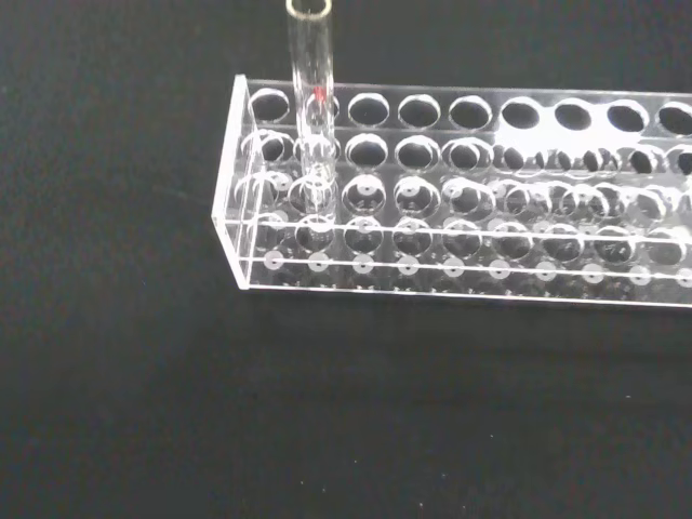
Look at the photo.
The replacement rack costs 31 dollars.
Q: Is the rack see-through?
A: Yes, it's clear.
Q: Tell me how far it is between the point at x=669, y=372 and the test tube at x=311, y=102. Answer in metres. Roughly is fine.
A: 0.22 m
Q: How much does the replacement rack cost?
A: It costs 31 dollars.
Q: Give me the depth of the test tube at x=311, y=102. Answer in metres. Roughly is fine.
A: That's 0.27 m.
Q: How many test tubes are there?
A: There is one test tube.
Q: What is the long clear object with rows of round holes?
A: A test tube rack.
